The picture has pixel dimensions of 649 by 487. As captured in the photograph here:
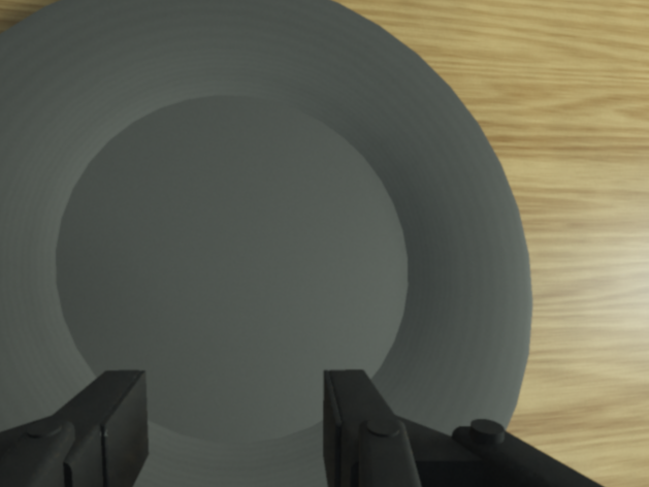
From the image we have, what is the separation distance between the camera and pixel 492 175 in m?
0.207

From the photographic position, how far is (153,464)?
5.78 inches

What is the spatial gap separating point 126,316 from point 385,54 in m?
0.145

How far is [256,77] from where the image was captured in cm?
19.2

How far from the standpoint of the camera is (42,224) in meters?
0.155

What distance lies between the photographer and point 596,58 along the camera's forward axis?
262 millimetres

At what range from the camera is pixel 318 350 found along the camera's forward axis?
0.577 ft

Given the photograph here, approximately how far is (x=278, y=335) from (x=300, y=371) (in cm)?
1.5

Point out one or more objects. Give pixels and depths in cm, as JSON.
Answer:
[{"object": "plate", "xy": [199, 235], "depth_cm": 17.2}]

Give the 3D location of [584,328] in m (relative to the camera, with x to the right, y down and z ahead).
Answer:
(0.110, 0.036, 0.219)

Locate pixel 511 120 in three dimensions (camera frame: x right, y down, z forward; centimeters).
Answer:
(8.6, -5.7, 23.5)

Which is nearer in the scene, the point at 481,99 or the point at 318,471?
the point at 318,471

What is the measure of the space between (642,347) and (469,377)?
95 millimetres

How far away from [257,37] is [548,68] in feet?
0.485

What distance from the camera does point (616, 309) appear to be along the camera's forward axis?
22.7 centimetres

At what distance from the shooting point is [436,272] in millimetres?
194
